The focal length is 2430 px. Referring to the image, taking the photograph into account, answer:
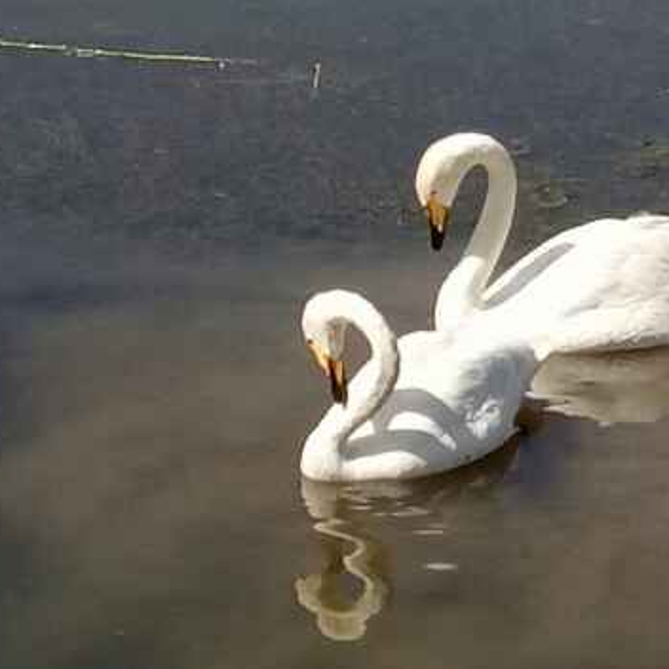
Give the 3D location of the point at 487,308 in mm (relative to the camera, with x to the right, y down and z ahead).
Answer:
(535, -89, 8481)

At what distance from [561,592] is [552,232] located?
8.51 ft

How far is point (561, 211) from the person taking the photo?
928cm

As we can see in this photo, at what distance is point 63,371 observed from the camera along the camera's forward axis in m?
8.07

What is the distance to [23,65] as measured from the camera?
10232mm

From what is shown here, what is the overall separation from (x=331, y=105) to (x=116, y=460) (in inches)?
111

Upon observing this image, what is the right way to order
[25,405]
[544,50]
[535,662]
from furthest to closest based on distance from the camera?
[544,50] → [25,405] → [535,662]

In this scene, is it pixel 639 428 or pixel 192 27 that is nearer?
pixel 639 428

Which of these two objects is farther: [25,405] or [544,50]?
[544,50]

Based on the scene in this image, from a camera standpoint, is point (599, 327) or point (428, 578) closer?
point (428, 578)

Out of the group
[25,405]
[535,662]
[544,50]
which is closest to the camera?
[535,662]

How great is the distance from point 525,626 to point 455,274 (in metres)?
2.04

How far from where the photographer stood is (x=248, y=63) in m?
10.3

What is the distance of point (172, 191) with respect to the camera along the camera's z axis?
30.3ft

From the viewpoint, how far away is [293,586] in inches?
272

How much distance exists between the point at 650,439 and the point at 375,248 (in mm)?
1559

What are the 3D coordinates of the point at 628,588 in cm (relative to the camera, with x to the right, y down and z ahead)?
(83, 72, 690)

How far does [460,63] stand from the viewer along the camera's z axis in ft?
34.1

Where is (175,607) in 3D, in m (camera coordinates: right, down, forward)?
(-0.44, 0.75, 6.78)

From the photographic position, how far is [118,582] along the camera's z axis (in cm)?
690

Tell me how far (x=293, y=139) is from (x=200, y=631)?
342 cm

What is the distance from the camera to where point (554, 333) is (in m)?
8.39

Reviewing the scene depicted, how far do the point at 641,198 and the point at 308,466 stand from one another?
2.45 meters
